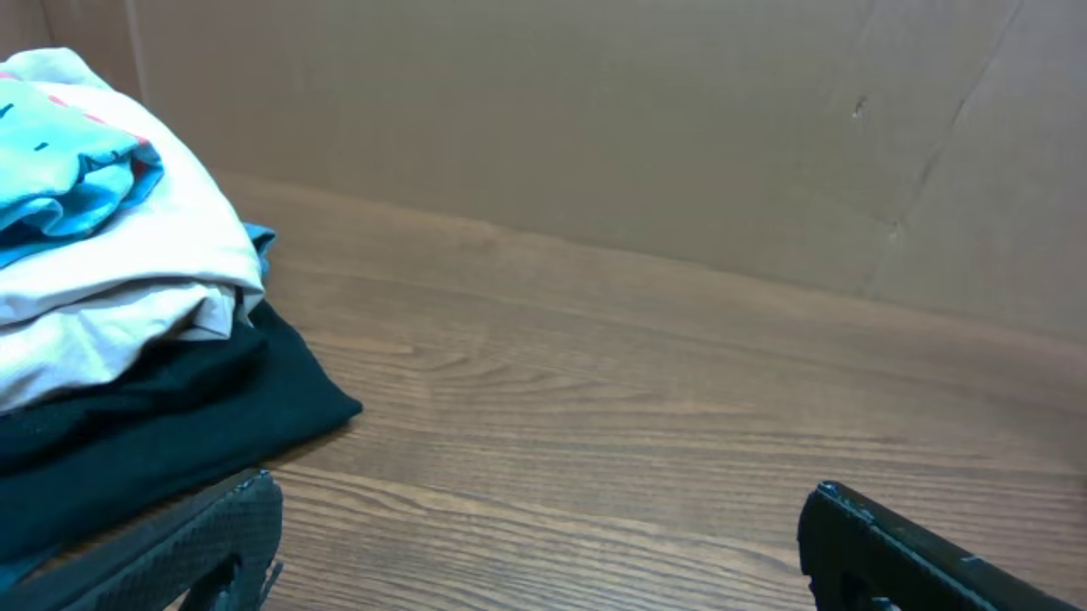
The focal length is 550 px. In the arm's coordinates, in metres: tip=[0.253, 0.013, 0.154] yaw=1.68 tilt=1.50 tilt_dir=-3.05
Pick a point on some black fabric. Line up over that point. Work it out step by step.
Black fabric: at (104, 474)
Going straight down, the gripper lands: below the picture
Offset right in the picture: about -0.164 m
Offset up in the picture: about 0.100 m
Picture right, in the arm's axes = (cos(yaw), sin(yaw)) = (cos(1.68), sin(1.68)) = (-0.109, 0.994)
Picture up, in the arm's axes = (-sin(yaw), cos(yaw)) = (-0.994, -0.109)
Move = offset right * picture right + offset up * picture up = -0.164 * (-0.109, 0.994) + 0.100 * (-0.994, -0.109) = (-0.082, -0.174) m
Goal = tip + move = (0.253, 0.013) + (-0.082, -0.174) = (0.171, -0.161) m
Length of the move = sqrt((-0.082)^2 + (-0.174)^2) = 0.192 m
Lined up before moving (within 0.02 m)? 0.192 >= 0.02, so no
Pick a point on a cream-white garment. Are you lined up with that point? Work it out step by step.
Cream-white garment: at (148, 280)
Going straight down, the gripper lands: below the picture
Offset right in the picture: about -0.167 m
Offset up in the picture: about 0.153 m
Picture right, in the arm's axes = (cos(yaw), sin(yaw)) = (cos(1.68), sin(1.68)) = (-0.109, 0.994)
Picture up, in the arm's axes = (-sin(yaw), cos(yaw)) = (-0.994, -0.109)
Move = offset right * picture right + offset up * picture up = -0.167 * (-0.109, 0.994) + 0.153 * (-0.994, -0.109) = (-0.134, -0.183) m
Goal = tip + move = (0.253, 0.013) + (-0.134, -0.183) = (0.119, -0.170) m
Length of the move = sqrt((-0.134)^2 + (-0.183)^2) = 0.227 m
Lined up (within 0.02 m)? 0.227 >= 0.02, so no
